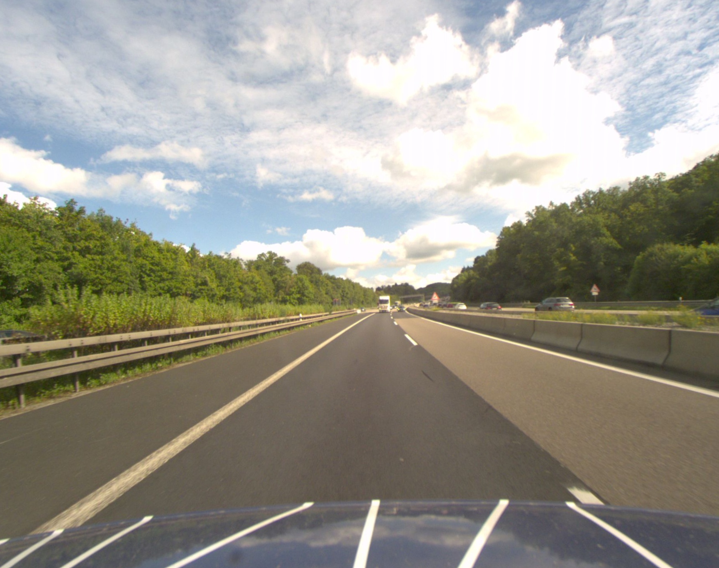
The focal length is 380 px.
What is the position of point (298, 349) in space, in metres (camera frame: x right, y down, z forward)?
(-2.54, 2.79, 15.81)

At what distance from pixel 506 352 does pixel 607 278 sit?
7768 cm

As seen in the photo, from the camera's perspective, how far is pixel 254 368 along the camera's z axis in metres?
11.1

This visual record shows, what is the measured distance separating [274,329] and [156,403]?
16.5 meters

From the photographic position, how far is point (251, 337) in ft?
68.0

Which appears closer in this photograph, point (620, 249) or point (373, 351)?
point (373, 351)

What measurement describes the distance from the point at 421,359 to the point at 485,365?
217 cm

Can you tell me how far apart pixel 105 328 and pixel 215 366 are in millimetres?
3079

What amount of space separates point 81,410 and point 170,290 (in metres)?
44.9

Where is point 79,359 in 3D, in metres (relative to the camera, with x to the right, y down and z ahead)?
(-7.06, 1.95, 9.82)

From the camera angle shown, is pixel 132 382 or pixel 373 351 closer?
pixel 132 382

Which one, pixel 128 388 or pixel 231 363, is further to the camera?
pixel 231 363

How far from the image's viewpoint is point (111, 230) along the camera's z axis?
129ft

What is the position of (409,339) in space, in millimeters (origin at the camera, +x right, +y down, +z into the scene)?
(2528, 2819, 18675)

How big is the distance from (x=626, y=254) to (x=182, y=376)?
293 feet

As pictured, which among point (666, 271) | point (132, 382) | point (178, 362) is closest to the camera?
point (132, 382)

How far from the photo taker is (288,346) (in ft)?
57.4

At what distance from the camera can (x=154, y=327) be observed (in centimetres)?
1209

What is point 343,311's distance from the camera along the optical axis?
214 ft

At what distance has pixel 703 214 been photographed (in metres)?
77.6

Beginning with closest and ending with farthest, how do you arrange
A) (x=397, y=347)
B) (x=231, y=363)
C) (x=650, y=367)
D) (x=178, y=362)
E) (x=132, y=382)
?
(x=650, y=367) → (x=132, y=382) → (x=231, y=363) → (x=178, y=362) → (x=397, y=347)

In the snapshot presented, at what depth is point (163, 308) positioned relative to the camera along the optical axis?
40.3ft

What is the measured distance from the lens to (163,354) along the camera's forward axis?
38.0 ft
